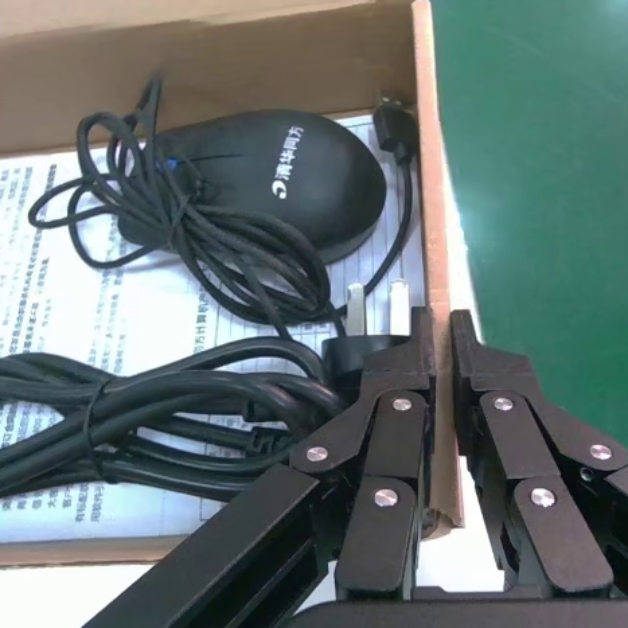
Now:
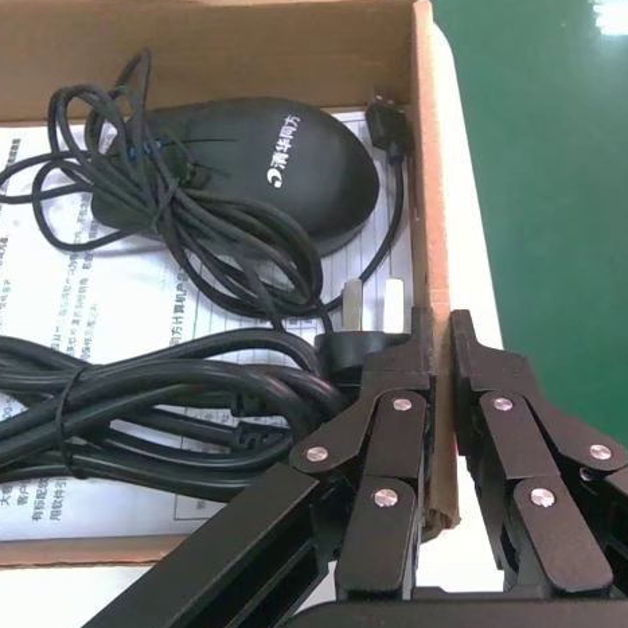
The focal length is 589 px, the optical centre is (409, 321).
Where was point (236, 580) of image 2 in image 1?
on the gripper
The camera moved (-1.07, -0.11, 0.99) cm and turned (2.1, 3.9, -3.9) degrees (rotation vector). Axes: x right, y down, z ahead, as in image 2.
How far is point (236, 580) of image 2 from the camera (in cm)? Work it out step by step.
Same point in image 1: it moves with the camera, so can't triangulate
Estimated depth ≈ 7.9 cm
